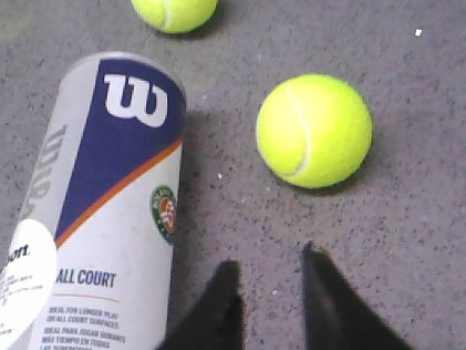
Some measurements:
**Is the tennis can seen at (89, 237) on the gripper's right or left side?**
left

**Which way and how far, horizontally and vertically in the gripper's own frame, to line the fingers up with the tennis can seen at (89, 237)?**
left 2.9 in, down 1.5 in

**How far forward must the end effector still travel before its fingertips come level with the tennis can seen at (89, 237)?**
~3.7 in

